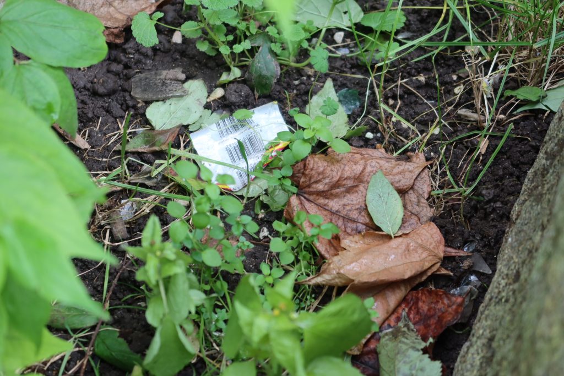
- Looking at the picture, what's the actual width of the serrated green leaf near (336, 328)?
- Something like 2.7 centimetres.
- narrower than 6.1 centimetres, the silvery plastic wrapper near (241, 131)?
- Yep
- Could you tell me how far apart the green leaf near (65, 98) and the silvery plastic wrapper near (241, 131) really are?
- My estimate is 15.6 centimetres.
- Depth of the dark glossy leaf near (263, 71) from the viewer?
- 56.1 centimetres.
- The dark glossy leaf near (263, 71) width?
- Roughly 2.5 centimetres.
